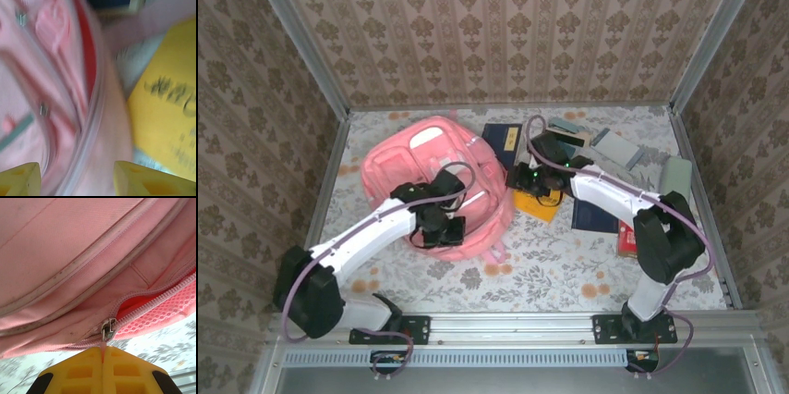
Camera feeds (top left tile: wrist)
Looking at the image, how far left or right of the fingertips is the yellow book located at x=180, y=122 in millimeters? A rough figure will do. Format: JSON Use signs: + is right.
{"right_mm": 84}
